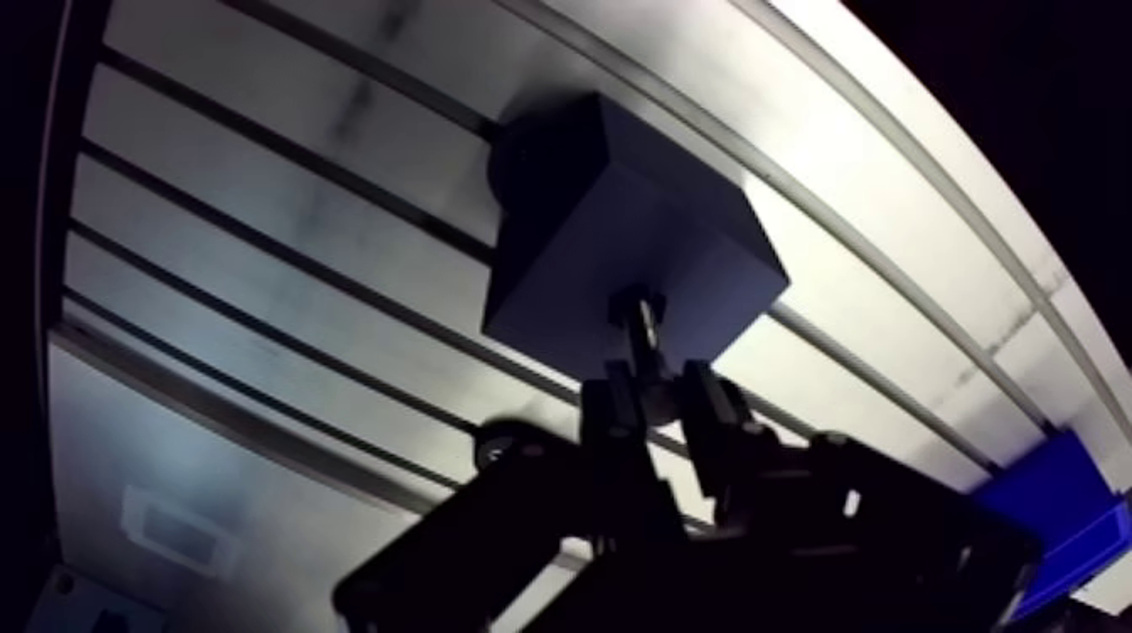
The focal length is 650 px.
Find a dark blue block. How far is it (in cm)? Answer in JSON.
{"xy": [627, 214], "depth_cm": 18.8}
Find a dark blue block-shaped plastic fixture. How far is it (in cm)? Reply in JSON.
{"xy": [1051, 494], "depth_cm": 33.1}
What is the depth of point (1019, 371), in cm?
31.2
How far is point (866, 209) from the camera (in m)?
0.258
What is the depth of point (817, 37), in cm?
21.5
